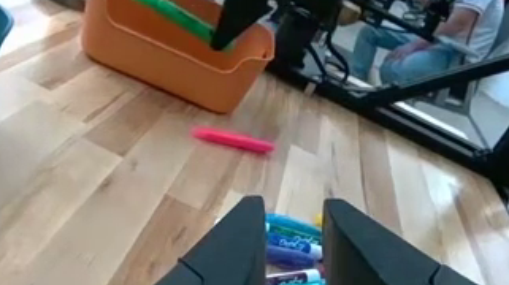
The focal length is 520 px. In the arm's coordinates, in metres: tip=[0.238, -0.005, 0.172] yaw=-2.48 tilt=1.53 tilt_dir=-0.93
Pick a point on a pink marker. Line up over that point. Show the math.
Pink marker: at (208, 133)
Going straight down, the gripper lands: below the picture
Offset right in the picture ~ 0.005 m
Offset up in the picture ~ 0.369 m
Picture right, in the arm's axes = (cos(yaw), sin(yaw)) = (cos(-2.48), sin(-2.48)) = (-0.789, -0.614)
Picture up, in the arm's axes = (-sin(yaw), cos(yaw)) = (0.614, -0.789)
Move = offset right * picture right + offset up * picture up = 0.005 * (-0.789, -0.614) + 0.369 * (0.614, -0.789) = (0.223, -0.294) m
Target = tip + move = (0.238, -0.005) + (0.223, -0.294) = (0.461, -0.299) m
Length of the move = sqrt(0.223**2 + (-0.294)**2) = 0.369 m
Lined up before moving (within 0.02 m)? 0.369 >= 0.02, so no
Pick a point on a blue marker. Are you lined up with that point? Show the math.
Blue marker: at (281, 241)
Going straight down, the gripper lands: below the picture
Offset right in the picture ~ 0.080 m
Offset up in the picture ~ 0.241 m
Picture right, in the arm's axes = (cos(yaw), sin(yaw)) = (cos(-2.48), sin(-2.48)) = (-0.789, -0.614)
Picture up, in the arm's axes = (-sin(yaw), cos(yaw)) = (0.614, -0.789)
Move = offset right * picture right + offset up * picture up = 0.080 * (-0.789, -0.614) + 0.241 * (0.614, -0.789) = (0.085, -0.239) m
Target = tip + move = (0.238, -0.005) + (0.085, -0.239) = (0.323, -0.244) m
Length of the move = sqrt(0.085**2 + (-0.239)**2) = 0.254 m
Lined up (within 0.02 m)? 0.254 >= 0.02, so no
